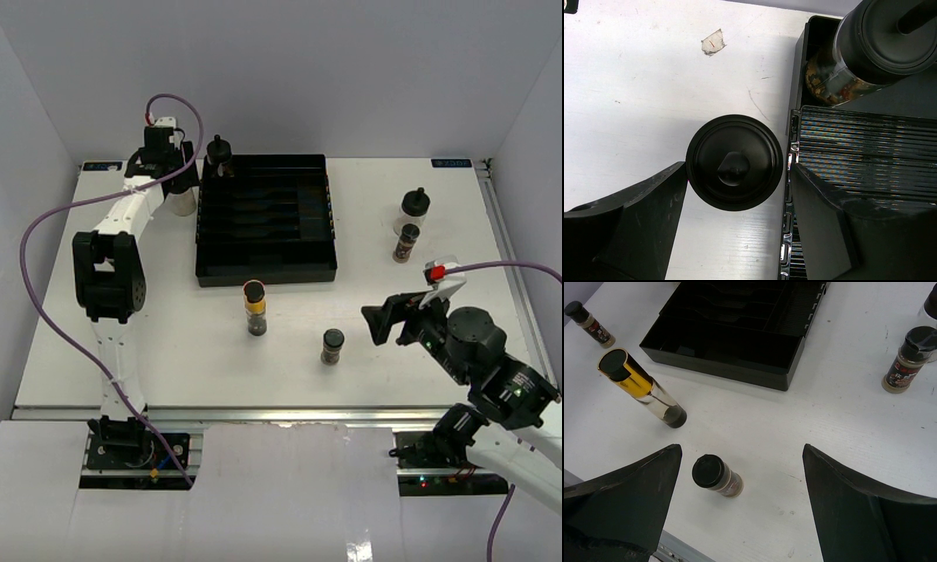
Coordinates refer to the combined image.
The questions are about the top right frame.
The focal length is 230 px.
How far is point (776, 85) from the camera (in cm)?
25.4
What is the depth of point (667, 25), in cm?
25.1
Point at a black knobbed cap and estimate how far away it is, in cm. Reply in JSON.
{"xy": [734, 162], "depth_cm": 13.0}
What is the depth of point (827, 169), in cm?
24.9
